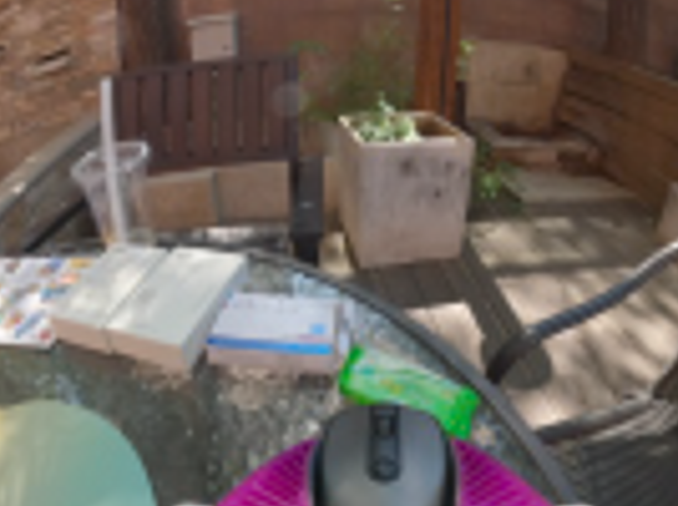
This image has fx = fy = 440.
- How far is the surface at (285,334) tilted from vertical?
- about 88 degrees
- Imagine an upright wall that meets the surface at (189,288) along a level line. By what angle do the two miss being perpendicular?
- about 2 degrees
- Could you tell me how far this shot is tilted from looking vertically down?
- about 58 degrees
